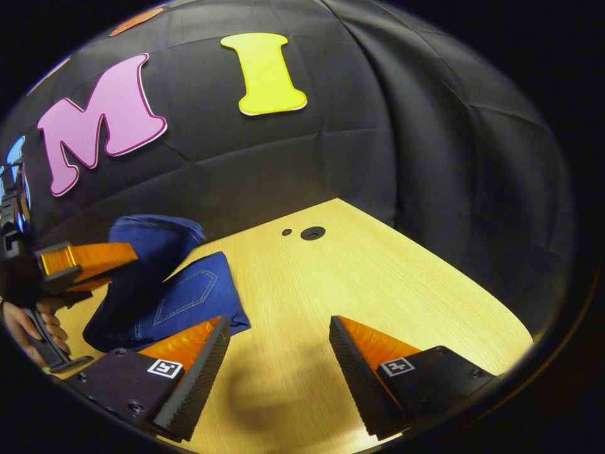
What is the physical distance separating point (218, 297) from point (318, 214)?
326 millimetres

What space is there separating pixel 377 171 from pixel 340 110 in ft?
0.789

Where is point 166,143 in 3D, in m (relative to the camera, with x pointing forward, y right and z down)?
(0.315, -0.274, -0.203)

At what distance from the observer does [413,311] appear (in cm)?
20.4

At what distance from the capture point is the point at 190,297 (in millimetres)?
270

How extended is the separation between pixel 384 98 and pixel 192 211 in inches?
26.45

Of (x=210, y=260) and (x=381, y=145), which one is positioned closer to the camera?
(x=210, y=260)

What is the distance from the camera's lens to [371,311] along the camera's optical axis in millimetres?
224

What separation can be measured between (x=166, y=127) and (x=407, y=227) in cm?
76.0

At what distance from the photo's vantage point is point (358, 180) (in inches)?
22.61

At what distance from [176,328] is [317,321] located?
206mm

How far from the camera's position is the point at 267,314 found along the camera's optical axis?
0.256 m

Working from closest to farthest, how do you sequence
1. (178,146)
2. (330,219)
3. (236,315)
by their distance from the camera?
(236,315)
(178,146)
(330,219)

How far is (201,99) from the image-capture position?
0.991 feet

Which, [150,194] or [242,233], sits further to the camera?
[242,233]

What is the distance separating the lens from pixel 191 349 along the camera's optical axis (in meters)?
0.082

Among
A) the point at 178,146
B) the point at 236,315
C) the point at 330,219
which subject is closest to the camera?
the point at 236,315

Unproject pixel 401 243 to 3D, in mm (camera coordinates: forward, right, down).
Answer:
(330, 177, 31)

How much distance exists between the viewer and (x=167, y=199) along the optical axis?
37.9 cm

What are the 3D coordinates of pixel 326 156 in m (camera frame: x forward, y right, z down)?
(0.496, 0.066, -0.206)

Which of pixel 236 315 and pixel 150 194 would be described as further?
pixel 150 194

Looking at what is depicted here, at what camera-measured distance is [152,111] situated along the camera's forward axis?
262 millimetres

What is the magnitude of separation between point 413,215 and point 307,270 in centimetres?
47.2
